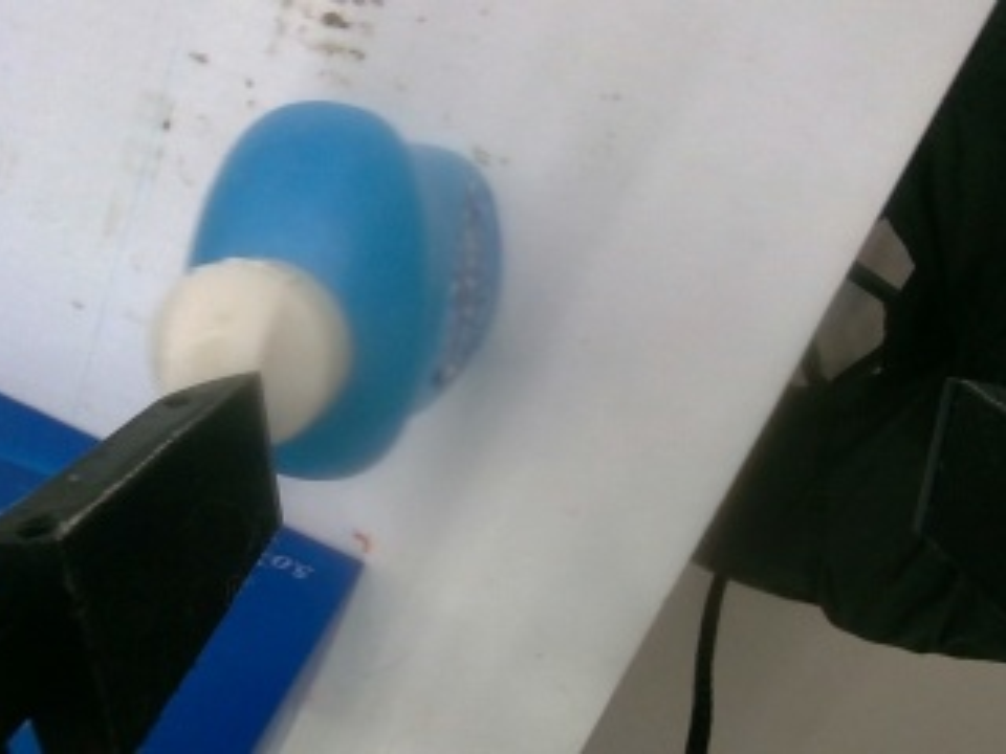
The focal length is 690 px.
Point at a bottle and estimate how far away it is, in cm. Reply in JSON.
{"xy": [334, 290], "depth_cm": 13.1}
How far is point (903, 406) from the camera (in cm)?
43.6
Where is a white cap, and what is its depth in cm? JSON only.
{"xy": [246, 315], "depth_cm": 11.2}
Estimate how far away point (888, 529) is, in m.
0.429
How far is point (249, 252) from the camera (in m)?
0.132
